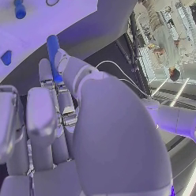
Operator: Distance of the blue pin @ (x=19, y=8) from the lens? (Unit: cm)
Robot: 8.3 cm
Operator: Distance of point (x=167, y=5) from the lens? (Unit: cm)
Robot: 184.4 cm
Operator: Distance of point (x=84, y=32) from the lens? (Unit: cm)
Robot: 31.4 cm
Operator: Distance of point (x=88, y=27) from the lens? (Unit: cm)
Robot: 29.3 cm
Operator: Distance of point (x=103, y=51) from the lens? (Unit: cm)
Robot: 66.7 cm
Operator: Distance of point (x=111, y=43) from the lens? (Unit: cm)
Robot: 66.8 cm
